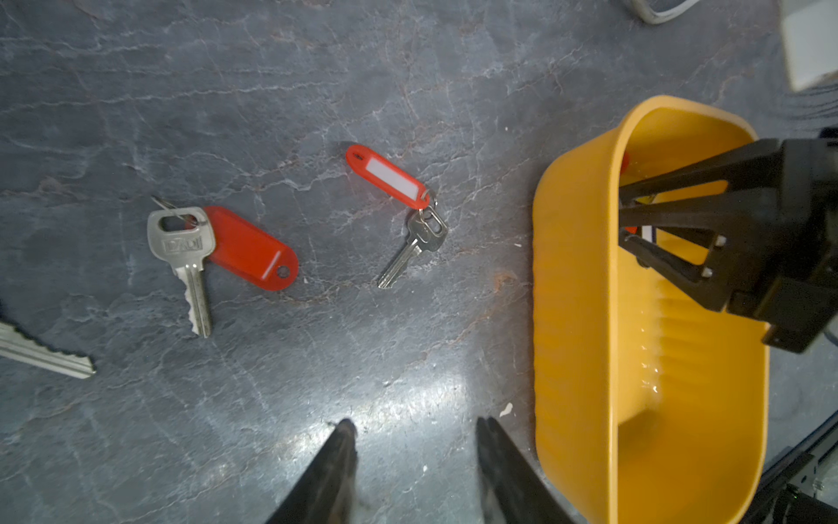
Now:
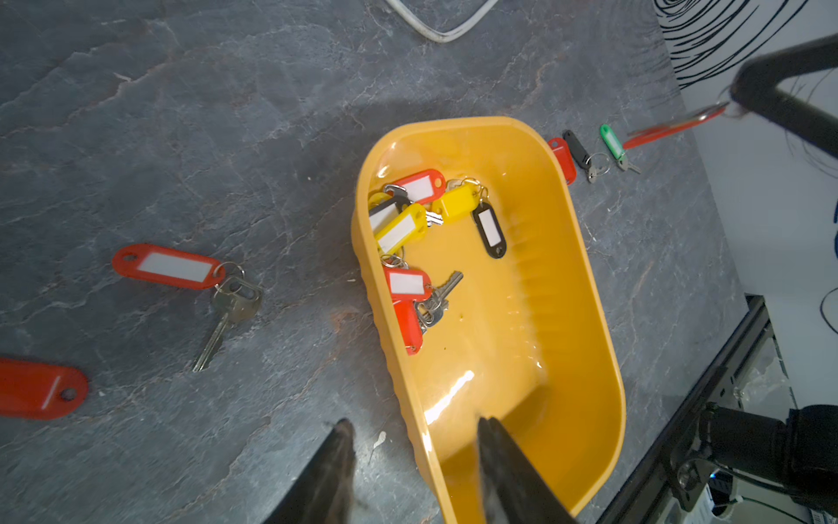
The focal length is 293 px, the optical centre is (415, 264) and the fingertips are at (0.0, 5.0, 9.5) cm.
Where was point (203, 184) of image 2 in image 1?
[421, 104]
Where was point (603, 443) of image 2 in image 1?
[730, 493]
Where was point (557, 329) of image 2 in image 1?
[687, 359]
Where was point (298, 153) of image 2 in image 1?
[503, 99]
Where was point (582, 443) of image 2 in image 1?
[696, 483]
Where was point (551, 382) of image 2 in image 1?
[661, 410]
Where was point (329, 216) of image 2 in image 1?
[514, 173]
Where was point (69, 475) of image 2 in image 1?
[268, 347]
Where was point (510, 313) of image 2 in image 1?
[636, 328]
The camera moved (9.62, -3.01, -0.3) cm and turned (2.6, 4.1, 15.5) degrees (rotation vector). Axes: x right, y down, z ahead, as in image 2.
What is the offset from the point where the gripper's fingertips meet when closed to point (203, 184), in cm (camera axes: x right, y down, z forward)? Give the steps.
In image 1: (421, 104)
Lens distortion: small
Corrected for the turn = (421, 104) rotated by (-2.6, -4.1, -15.5) degrees = (360, 127)
Parallax in x = 360 − 203 = 157 px
Pixels from centre = 360 − 415 = -55 px
Depth = (focal length × move right − pixels from centre × move ahead) ÷ parallax = (293 × 9.62 − (-55) × (-0.3)) ÷ 157 = (2818.66 − 16.5) ÷ 157 = 2802.16 ÷ 157 = 17.8 cm
Right of the camera ≈ -12.9 cm
Down from the camera ≈ -4.5 cm
Offset = (right, down, depth) − fingertips = (-12.9, -4.5, 17.8) − (0.0, 5.0, 9.5) = (-12.9, -9.5, 8.3) cm
Would the fingertips close on that exact spot? no
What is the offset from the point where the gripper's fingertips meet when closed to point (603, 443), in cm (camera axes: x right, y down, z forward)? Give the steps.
In image 1: (730, 493)
Lens distortion: small
Corrected for the turn = (730, 493) rotated by (-2.6, -4.1, -15.5) degrees = (743, 409)
Parallax in x = 743 − 603 = 140 px
Pixels from centre = 743 − 415 = 328 px
Depth = (focal length × move right − pixels from centre × move ahead) ÷ parallax = (293 × 9.62 − 328 × (-0.3)) ÷ 140 = (2818.66 − (-98.4)) ÷ 140 = 2917.06 ÷ 140 = 20.8 cm
Right of the camera ≈ 13.3 cm
Down from the camera ≈ 11.9 cm
Offset = (right, down, depth) − fingertips = (13.3, 11.9, 20.8) − (0.0, 5.0, 9.5) = (13.3, 6.9, 11.3) cm
Would the fingertips close on that exact spot? no
